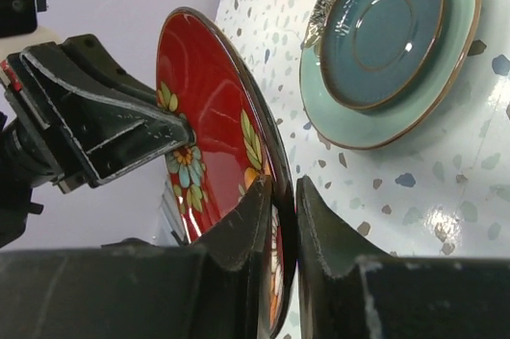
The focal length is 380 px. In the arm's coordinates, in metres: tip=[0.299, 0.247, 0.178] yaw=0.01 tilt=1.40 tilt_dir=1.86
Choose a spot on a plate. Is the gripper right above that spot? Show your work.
Plate: at (384, 18)
Spot straight below the gripper: (506, 218)
Offset right in the picture ≈ -0.055 m
Offset up in the picture ≈ 0.177 m
Picture right, in the arm's axes = (cos(yaw), sin(yaw)) = (cos(0.01), sin(0.01)) = (1.000, 0.010)
Picture up, in the arm's axes = (-sin(yaw), cos(yaw)) = (-0.010, 1.000)
Move = offset right · picture right + offset up · picture up = -0.055 · (1.000, 0.010) + 0.177 · (-0.010, 1.000) = (-0.057, 0.176) m
Goal = tip + move = (0.299, 0.247) + (-0.057, 0.176) = (0.242, 0.423) m
Length of the move = √((-0.057)² + 0.176²) = 0.185 m
Lined up (within 0.02 m)? 0.185 ≥ 0.02, so no
